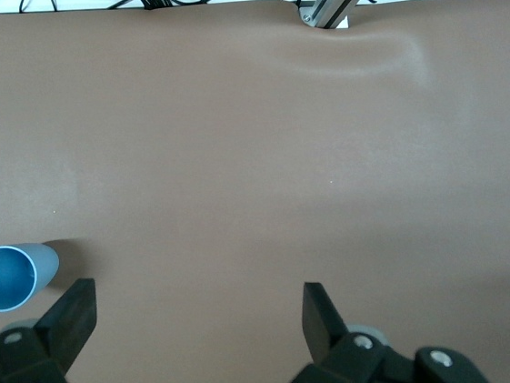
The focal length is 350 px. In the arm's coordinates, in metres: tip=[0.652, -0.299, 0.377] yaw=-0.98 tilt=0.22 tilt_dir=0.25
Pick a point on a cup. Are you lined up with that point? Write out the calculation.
Cup: pixel (7, 274)
Going straight down, the gripper lands at: (197, 239)
Gap right in the image ≈ -0.264 m
Gap up in the image ≈ -0.041 m
Image right, in the arm's axes = (cos(yaw), sin(yaw)) = (cos(-0.98), sin(-0.98)) = (0.557, -0.830)
Image up, in the arm's axes = (-sin(yaw), cos(yaw)) = (0.830, 0.557)
Move = gap right × image right + gap up × image up = -0.264 × (0.557, -0.830) + (-0.041) × (0.830, 0.557) = (-0.181, 0.196) m
New position = tip + move = (0.652, -0.299) + (-0.181, 0.196) = (0.471, -0.103) m
Distance to move = √((-0.181)² + 0.196²) = 0.267 m
Lined up (within 0.02 m)? 0.267 ≥ 0.02, so no
